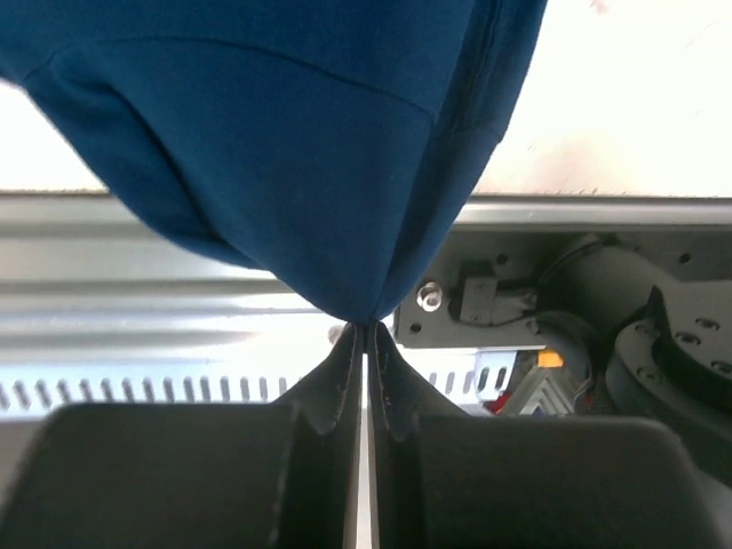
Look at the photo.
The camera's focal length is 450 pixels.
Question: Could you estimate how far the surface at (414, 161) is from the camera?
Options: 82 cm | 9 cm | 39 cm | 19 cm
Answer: 19 cm

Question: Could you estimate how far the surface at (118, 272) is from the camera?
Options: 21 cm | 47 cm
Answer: 21 cm

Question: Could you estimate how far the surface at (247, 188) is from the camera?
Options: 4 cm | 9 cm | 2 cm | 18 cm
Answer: 18 cm

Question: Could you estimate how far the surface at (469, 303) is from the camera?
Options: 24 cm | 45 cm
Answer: 24 cm

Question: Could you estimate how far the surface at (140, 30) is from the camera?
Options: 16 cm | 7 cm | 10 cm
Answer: 16 cm

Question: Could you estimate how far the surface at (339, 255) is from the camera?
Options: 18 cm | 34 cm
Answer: 18 cm

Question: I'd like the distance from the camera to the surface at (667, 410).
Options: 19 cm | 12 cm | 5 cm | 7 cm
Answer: 12 cm

